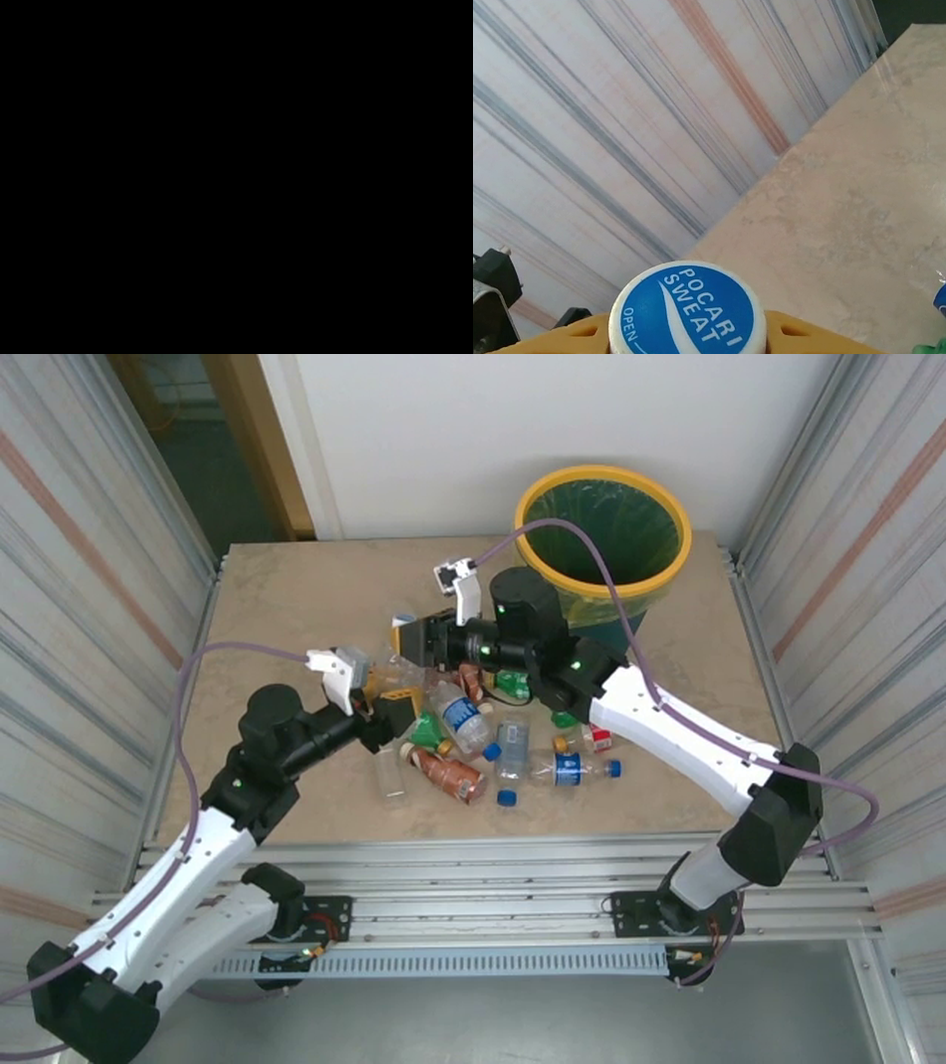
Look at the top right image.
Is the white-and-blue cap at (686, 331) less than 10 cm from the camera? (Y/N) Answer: Y.
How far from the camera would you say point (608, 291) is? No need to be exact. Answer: It's about 69 cm away.
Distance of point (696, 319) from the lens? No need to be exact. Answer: Point (696, 319) sits about 8 cm away.
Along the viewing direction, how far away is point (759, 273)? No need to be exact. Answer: Looks like 54 cm.
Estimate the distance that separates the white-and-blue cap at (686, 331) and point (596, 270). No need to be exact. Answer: Approximately 64 cm.
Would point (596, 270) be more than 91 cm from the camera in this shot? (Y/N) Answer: N.
